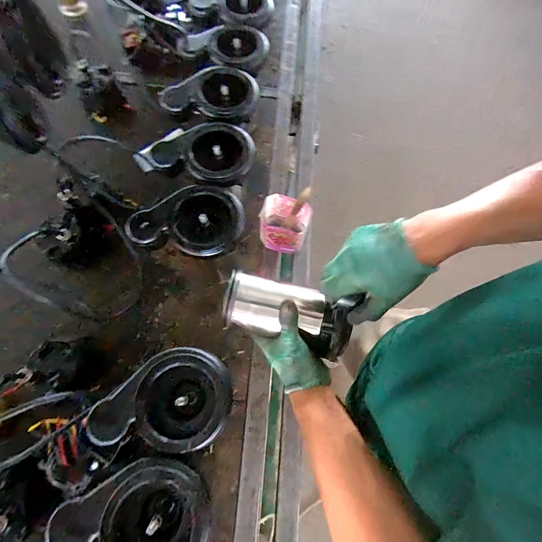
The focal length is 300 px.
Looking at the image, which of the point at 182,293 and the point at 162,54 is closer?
the point at 182,293

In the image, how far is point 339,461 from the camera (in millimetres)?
359

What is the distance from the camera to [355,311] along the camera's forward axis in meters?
0.384

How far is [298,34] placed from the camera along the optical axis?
2.739ft

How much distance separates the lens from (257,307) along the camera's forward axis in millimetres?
452

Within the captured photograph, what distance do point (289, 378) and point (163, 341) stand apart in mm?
268

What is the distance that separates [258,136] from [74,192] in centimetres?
40.7

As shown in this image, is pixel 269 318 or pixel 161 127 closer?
pixel 269 318

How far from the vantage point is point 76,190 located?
57.2 cm

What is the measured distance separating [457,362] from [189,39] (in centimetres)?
69.1

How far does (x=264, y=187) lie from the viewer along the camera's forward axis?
655 millimetres

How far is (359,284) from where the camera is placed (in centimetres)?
35.6

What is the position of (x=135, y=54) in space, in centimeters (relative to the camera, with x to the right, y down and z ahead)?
(-31.6, -50.7, 70.6)

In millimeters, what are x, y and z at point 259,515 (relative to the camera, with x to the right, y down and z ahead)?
(-19, 398, 492)

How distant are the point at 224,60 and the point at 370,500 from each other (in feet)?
2.379

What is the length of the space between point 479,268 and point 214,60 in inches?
24.97

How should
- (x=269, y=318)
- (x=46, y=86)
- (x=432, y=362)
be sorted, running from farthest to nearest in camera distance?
(x=46, y=86) → (x=269, y=318) → (x=432, y=362)

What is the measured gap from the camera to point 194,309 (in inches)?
22.96

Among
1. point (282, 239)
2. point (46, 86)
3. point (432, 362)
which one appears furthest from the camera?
point (46, 86)

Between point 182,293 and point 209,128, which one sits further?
point 182,293

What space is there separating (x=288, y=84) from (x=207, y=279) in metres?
0.570

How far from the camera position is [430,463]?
0.281 metres

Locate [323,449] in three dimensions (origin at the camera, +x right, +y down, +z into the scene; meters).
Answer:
(0.064, 0.219, 0.370)
